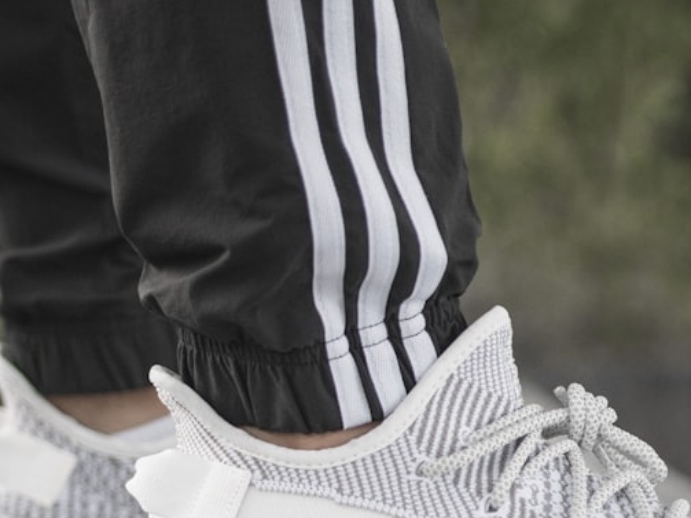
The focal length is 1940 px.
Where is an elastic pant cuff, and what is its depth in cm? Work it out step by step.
Pixel: (283, 375)
Endpoints: (187, 384), (465, 326)
Size in the image = sqrt((465 - 187)**2 + (384 - 326)**2) = 284 px
Actual size ~ 9.9 cm
Depth = focal length * actual size / size in the image = 1940 * 9.9 / 284 = 67.6 cm
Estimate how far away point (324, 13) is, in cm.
65.0
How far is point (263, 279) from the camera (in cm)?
64.8
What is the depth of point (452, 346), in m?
0.692
